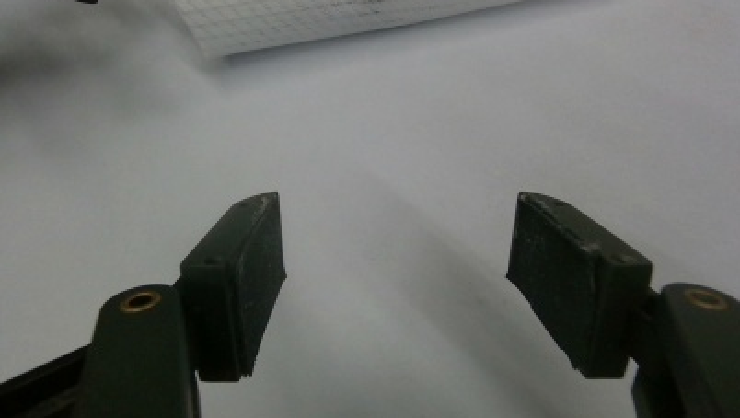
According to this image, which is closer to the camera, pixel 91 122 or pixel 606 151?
pixel 606 151

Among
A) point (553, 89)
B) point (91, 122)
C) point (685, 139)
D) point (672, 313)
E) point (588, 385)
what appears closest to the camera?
point (672, 313)

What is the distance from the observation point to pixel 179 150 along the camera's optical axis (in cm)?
19.5

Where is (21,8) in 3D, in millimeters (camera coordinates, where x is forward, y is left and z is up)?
(294, 254, 147)

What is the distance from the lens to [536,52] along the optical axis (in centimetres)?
17.7

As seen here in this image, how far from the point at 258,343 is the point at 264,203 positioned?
1.20 inches

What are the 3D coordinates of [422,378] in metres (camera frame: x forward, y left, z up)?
(0.125, -0.016, -0.053)

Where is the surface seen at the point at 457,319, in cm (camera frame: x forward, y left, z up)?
(13.2, -2.9, -3.6)

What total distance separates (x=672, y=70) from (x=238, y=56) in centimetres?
20.4

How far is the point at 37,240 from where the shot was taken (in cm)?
19.0

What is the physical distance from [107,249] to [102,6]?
20.0 centimetres

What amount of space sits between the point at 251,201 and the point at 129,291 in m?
0.03

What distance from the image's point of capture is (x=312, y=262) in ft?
0.50

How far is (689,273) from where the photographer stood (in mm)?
123

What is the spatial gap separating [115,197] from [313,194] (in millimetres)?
100

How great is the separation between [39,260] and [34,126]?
93 mm

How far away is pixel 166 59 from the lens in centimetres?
23.0

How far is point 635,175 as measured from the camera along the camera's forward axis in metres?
0.14

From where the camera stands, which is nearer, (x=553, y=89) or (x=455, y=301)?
(x=455, y=301)

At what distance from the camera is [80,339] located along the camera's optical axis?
0.525ft

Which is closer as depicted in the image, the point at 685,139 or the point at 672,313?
the point at 672,313

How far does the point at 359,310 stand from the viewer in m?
0.14

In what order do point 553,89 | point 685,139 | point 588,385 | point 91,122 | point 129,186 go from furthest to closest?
point 91,122 > point 129,186 > point 553,89 > point 685,139 > point 588,385
